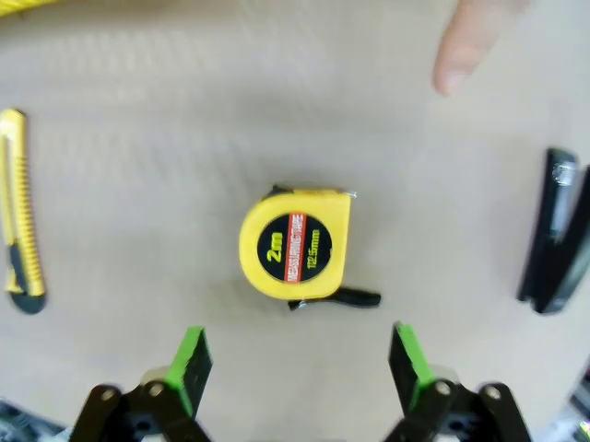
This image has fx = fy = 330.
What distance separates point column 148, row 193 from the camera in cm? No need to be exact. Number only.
18

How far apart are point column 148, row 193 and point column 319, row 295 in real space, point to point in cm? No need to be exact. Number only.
11

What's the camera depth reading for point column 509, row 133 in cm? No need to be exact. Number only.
18

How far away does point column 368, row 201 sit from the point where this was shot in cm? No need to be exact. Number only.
19

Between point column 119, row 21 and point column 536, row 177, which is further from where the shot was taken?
point column 536, row 177

